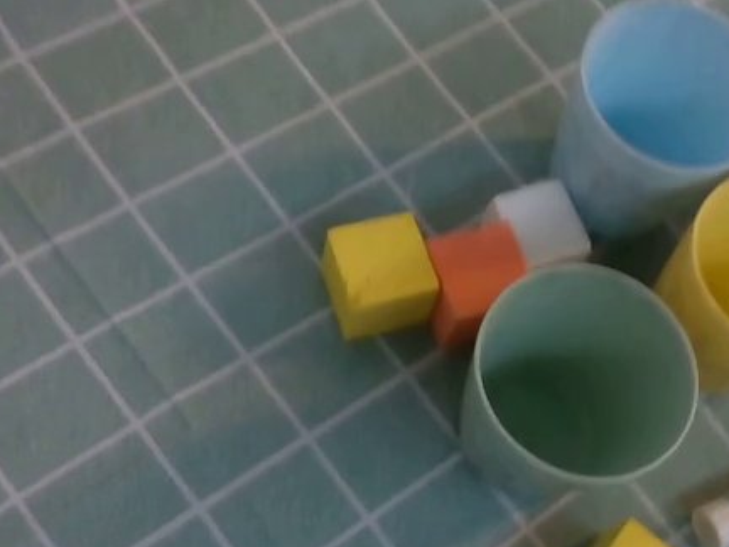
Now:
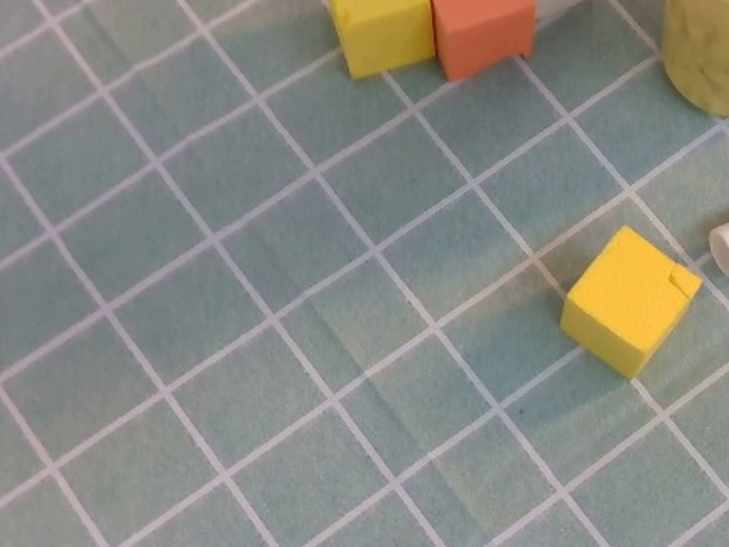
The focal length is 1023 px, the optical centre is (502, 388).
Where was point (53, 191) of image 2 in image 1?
[22, 452]
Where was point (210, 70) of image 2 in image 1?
[196, 324]
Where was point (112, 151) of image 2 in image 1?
[89, 408]
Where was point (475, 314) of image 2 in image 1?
out of view
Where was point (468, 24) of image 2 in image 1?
[476, 312]
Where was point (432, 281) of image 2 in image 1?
out of view
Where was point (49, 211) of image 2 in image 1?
[18, 475]
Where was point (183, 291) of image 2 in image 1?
out of view
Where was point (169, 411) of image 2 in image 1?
out of view
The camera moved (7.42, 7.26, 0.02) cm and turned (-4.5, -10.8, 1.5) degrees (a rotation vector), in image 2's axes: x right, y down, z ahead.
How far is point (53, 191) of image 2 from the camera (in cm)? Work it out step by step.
Same point in image 1: (22, 452)
Lens distortion: small
Corrected for the turn = (22, 452) rotated by (4.5, 10.8, -1.5) degrees = (242, 379)
Disparity in x = 242 - 53 = 189 px
Pixels from centre = 242 - 502 = -260 px
Depth = (focal length * move right - pixels from centre * move ahead) / disparity = (1023 * 7.42 - (-260) * 0.02) / 189 = (7590.66 - (-5.2)) / 189 = 7595.86 / 189 = 40.2 cm
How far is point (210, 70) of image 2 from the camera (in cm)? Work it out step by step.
Same point in image 1: (196, 324)
Lens distortion: small
Corrected for the turn = (196, 324) rotated by (4.5, 10.8, -1.5) degrees = (393, 252)
Disparity in x = 393 - 210 = 183 px
Pixels from centre = 393 - 502 = -109 px
Depth = (focal length * move right - pixels from centre * move ahead) / disparity = (1023 * 7.42 - (-109) * 0.02) / 183 = (7590.66 - (-2.18)) / 183 = 7592.84 / 183 = 41.5 cm
